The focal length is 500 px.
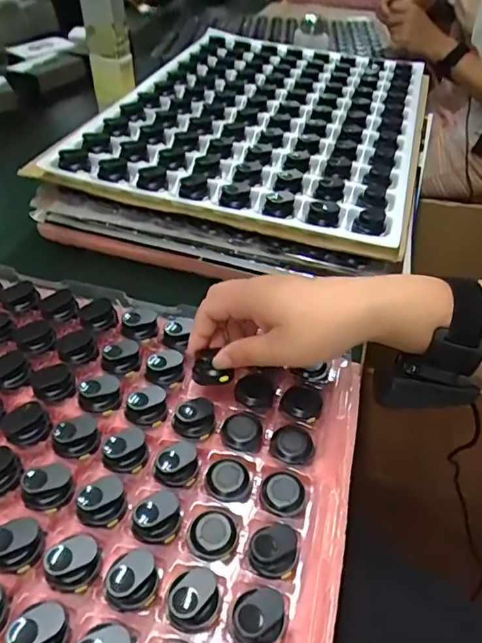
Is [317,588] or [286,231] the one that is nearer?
[317,588]

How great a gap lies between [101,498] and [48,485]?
0.111 feet

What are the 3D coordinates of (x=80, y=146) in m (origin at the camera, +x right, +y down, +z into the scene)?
(-0.165, -0.180, 0.516)

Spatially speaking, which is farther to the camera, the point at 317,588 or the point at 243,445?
the point at 243,445

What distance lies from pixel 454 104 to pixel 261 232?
817 millimetres

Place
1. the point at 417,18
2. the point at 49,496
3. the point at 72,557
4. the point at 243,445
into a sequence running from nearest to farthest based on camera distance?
1. the point at 72,557
2. the point at 49,496
3. the point at 243,445
4. the point at 417,18

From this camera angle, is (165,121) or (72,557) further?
(165,121)

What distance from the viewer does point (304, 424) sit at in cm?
36.4

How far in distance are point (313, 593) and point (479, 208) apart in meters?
0.707

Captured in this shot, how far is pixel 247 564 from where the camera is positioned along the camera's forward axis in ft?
0.967

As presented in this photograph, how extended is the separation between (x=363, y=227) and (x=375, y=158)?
0.432ft

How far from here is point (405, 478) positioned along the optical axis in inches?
26.41

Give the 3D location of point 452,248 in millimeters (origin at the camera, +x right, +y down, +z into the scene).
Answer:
(382, -132, 909)

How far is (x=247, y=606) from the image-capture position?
0.267m

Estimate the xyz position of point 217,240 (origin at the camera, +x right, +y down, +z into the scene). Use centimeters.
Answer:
(-2.3, -7.7, 47.7)

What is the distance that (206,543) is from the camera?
29.8 cm

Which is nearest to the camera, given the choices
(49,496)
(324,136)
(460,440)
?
(49,496)

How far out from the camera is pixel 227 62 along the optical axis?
72.6 cm

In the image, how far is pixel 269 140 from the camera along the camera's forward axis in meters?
0.540

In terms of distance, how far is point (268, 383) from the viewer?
38.5cm

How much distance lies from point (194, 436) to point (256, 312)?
9.9cm

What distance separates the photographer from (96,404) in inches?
14.36

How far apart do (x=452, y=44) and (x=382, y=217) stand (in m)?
0.638
